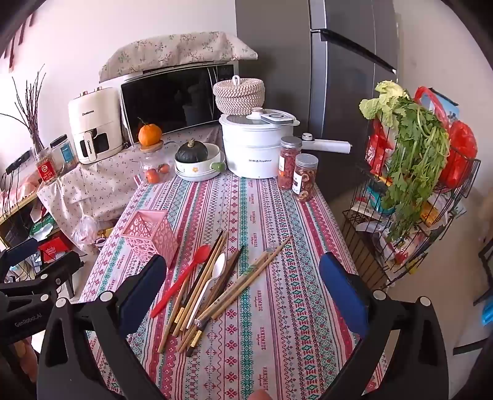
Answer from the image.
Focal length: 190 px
<question>Which of the two, the microwave at (173,98) or the pink basket at (148,227), is further from the camera?</question>
<answer>microwave</answer>
<question>Is the breadth of the dark squash at (194,150) smaller than 20 cm? (Y/N)</question>
<answer>Y</answer>
<question>The white pot at (252,142) is how far from the camera? In cm, please. No need to be exact. Digits only.</question>
<answer>49</answer>
<question>How far is the microwave at (173,98) located from the dark squash at (194,150)? In cm, please. No need to be exact. Digits only.</question>
<answer>26</answer>
